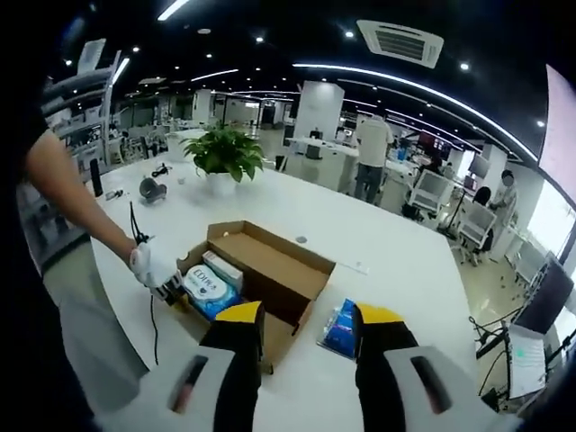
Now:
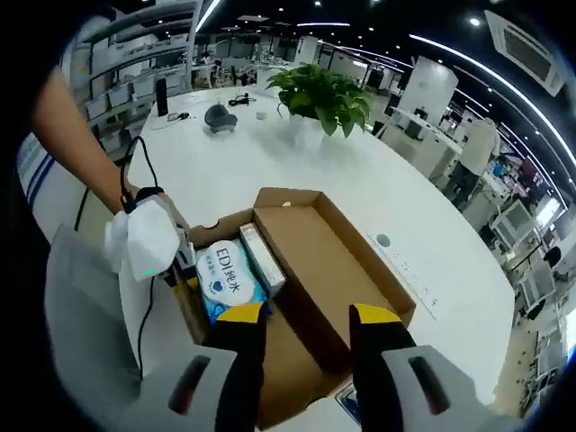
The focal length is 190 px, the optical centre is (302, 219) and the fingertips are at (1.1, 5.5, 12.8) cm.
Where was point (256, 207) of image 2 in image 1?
[209, 239]
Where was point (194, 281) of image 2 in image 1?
[185, 296]
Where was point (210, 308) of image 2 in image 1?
[202, 306]
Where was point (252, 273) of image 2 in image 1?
[219, 278]
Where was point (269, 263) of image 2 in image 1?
[229, 268]
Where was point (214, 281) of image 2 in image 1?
[199, 288]
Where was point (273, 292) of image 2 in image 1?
[238, 285]
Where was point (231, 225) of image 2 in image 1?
[197, 255]
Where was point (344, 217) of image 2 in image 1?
[268, 232]
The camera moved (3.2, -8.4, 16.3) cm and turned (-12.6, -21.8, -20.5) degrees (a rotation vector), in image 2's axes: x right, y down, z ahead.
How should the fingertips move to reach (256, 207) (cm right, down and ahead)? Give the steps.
Same point in image 1: (209, 239)
Lens distortion: too large to triangulate
Estimated depth ≈ 31.0 cm
Right of the camera ≈ -7.6 cm
Down from the camera ≈ -2.1 cm
Offset = (right, down, depth) - fingertips = (-7.6, -2.1, 31.0) - (1.1, 5.5, 12.8) = (-8.7, -7.6, 18.2) cm
Between the fingers? no
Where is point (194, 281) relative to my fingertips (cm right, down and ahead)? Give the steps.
Same point in image 1: (185, 296)
Lens distortion: too large to triangulate
Estimated depth ≈ 24.7 cm
Right of the camera ≈ -16.6 cm
Down from the camera ≈ 9.4 cm
Offset = (right, down, depth) - fingertips = (-16.6, 9.4, 24.7) - (1.1, 5.5, 12.8) = (-17.7, 3.9, 11.9) cm
Between the fingers? no
